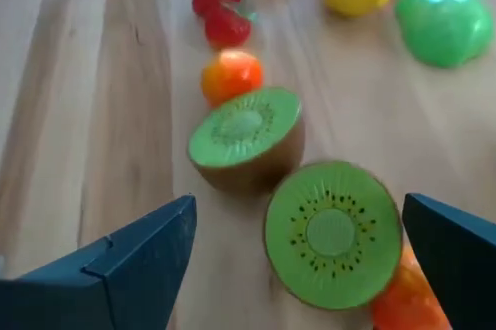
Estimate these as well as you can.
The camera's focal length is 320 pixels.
The width of the half kiwi at pixel 332,223 is 1.8 in.
The orange fruit at pixel 232,74 lies at roughly 6.2 in from the camera.
The camera sees the half kiwi at pixel 332,223 at a depth of 4.4 in.
The segment joining the half kiwi at pixel 332,223 and the orange fruit at pixel 232,74 has a length of 3.4 in.
